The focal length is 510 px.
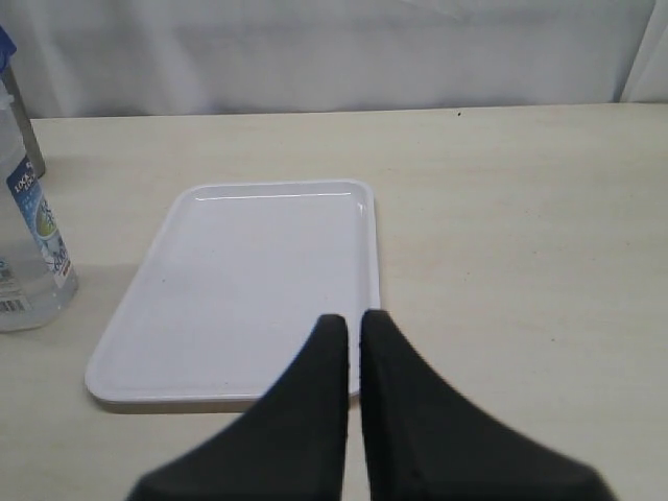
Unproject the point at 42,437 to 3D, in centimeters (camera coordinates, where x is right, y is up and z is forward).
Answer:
(-17.3, -12.5, 30.9)

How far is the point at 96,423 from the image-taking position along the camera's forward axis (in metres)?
0.315

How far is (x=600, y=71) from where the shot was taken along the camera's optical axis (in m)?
0.661

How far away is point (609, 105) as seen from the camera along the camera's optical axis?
2.210ft

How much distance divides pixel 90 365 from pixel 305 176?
28.4cm

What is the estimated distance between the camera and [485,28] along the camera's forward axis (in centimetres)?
63.2

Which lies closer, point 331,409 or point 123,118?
point 331,409

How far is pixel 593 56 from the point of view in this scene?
0.650 meters

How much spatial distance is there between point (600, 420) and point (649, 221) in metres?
0.233

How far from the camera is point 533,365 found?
338 mm

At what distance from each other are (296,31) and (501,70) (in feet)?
0.868

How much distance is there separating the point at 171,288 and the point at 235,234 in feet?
0.267

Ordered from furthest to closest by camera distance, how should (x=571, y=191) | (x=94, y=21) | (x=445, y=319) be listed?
(x=94, y=21), (x=571, y=191), (x=445, y=319)

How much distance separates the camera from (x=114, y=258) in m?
0.447

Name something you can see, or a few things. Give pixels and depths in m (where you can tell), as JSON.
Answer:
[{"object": "clear container", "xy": [26, 252]}, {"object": "desk", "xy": [522, 262], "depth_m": 0.422}, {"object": "white tray", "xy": [262, 262], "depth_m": 0.432}]

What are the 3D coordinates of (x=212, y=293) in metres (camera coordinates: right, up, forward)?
(-0.094, -0.052, 0.404)

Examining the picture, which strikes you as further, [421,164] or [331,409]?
[421,164]

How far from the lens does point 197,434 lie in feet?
1.005
